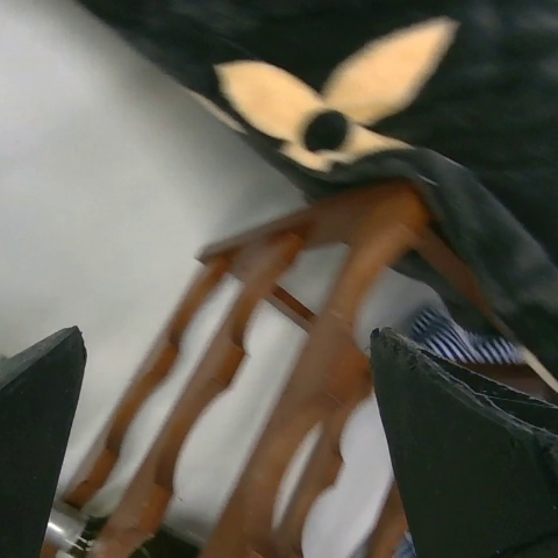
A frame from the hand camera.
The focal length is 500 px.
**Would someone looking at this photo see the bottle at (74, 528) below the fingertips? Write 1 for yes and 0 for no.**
1

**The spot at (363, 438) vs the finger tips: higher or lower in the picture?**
lower

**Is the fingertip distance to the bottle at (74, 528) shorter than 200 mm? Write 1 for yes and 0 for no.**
0

